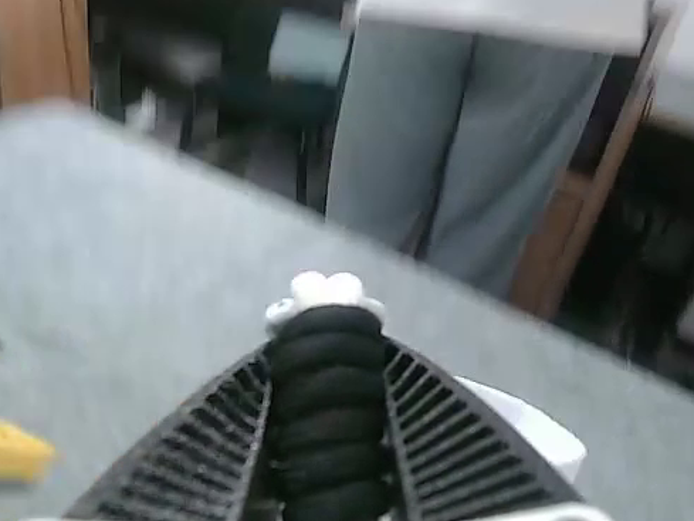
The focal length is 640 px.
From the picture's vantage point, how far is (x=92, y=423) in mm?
413

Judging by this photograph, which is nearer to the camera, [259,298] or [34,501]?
[34,501]

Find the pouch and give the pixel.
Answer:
(534, 426)

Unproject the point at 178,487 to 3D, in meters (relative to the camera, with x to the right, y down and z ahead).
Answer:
(-0.022, 0.030, 0.089)

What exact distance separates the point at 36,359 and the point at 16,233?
0.507ft

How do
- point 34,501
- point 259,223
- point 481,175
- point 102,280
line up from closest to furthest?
point 34,501 < point 102,280 < point 259,223 < point 481,175

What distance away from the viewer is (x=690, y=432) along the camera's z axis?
0.50 meters

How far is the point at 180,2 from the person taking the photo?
201.1 cm

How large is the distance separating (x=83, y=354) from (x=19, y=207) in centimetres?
19.9

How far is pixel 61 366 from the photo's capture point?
0.45 m

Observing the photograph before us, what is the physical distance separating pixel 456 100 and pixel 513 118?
84 millimetres

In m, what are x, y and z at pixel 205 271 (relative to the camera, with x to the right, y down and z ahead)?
(-0.120, 0.009, 0.555)

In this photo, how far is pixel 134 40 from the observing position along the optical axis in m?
2.13

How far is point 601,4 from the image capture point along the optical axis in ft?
2.27

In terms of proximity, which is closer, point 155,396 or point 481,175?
point 155,396

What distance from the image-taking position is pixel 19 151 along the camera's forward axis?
66.3 cm

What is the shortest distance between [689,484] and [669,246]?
1.26 metres

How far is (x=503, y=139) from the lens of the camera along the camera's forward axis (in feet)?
2.88
